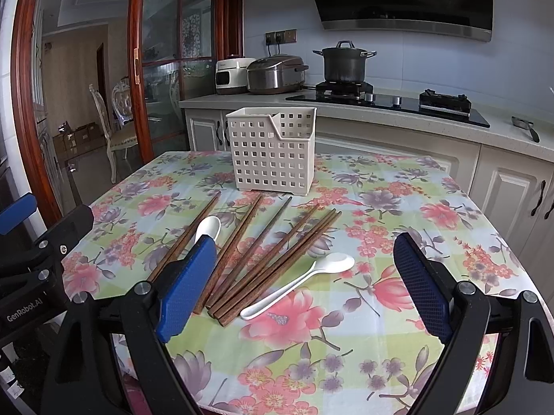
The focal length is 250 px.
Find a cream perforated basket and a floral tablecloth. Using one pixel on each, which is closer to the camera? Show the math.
Cream perforated basket: at (273, 151), depth ~ 41.9 cm
Floral tablecloth: at (383, 228), depth ~ 35.5 cm
Depths: 35.5 < 41.9
Closer to the camera: floral tablecloth
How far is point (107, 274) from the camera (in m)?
0.237
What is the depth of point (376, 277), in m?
0.266
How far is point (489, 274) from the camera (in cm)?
24.0
